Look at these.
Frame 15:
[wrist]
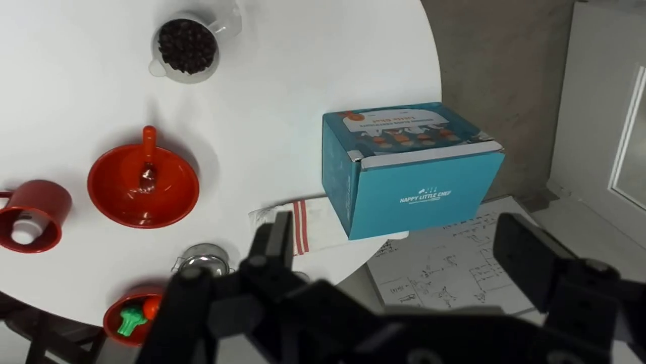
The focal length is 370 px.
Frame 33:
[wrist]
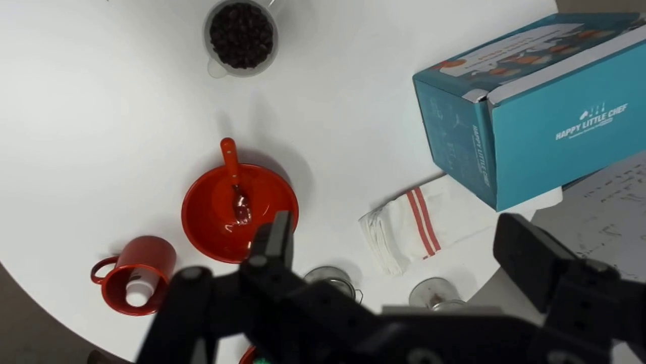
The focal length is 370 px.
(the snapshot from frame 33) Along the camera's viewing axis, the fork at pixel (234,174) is 0.489 metres out.
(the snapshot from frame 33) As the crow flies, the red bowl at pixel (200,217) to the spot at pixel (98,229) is 0.157 metres.
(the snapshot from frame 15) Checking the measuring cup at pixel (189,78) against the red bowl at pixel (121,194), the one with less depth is the measuring cup.
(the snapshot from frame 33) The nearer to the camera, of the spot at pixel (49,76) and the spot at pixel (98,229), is the spot at pixel (49,76).
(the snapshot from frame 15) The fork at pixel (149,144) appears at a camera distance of 0.521 metres.
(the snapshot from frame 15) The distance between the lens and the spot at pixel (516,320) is 0.096 metres.
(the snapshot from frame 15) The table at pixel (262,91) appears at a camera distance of 0.601 metres.
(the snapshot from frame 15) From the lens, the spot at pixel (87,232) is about 0.666 metres away.
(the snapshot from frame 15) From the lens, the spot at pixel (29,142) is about 0.555 metres away.
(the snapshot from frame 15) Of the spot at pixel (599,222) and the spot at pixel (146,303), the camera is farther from the spot at pixel (599,222).
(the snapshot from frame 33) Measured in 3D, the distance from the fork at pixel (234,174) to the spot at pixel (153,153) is 0.126 metres.
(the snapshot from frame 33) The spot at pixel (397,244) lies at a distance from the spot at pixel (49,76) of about 0.565 metres.
